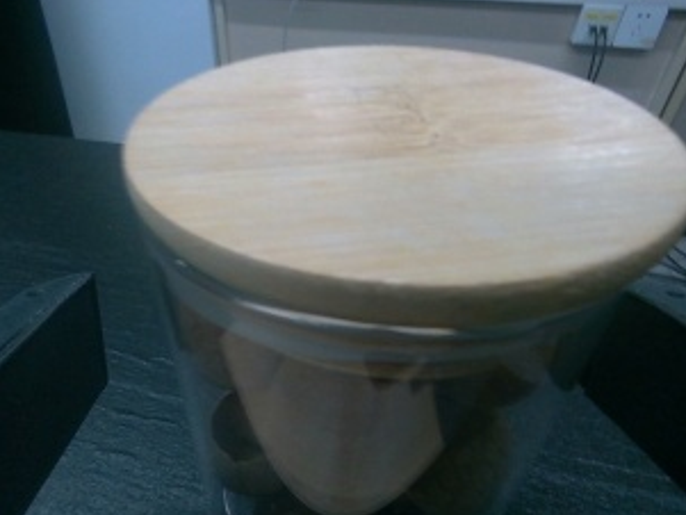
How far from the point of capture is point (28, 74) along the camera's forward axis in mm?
1285

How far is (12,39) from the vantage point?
4.018 ft

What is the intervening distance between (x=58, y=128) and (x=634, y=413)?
64.50 inches

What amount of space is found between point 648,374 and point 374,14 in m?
1.39

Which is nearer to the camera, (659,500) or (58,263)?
(659,500)

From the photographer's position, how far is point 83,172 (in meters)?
0.25

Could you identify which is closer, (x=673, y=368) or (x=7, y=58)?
(x=673, y=368)

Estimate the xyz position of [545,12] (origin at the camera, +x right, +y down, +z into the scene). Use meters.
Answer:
(0.486, -0.592, 1.235)

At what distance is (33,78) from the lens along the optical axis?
50.92 inches

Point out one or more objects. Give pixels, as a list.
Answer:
- jar (386, 415)

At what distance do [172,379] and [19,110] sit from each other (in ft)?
5.09

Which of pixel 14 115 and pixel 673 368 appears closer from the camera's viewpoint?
pixel 673 368

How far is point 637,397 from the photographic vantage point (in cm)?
8.4

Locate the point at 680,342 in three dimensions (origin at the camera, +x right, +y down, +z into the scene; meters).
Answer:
(0.049, 0.013, 0.077)

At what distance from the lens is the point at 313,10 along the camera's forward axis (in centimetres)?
131.8

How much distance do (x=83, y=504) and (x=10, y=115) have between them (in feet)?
5.23

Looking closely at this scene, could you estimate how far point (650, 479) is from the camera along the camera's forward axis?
0.472 ft

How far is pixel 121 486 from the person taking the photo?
12.5cm
